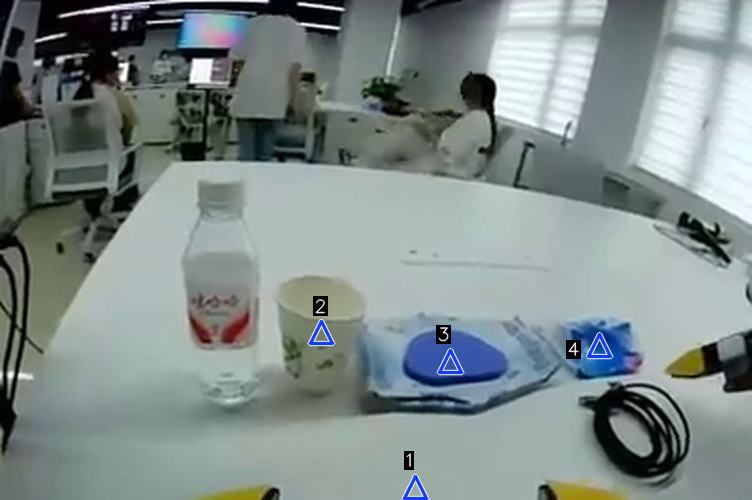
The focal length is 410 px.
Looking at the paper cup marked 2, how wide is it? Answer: Probably around 6.1 cm.
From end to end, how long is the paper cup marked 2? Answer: I'd say 9.9 cm.
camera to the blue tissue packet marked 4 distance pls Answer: It's about 47.7 cm away.
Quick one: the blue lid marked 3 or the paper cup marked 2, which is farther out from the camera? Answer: The blue lid.
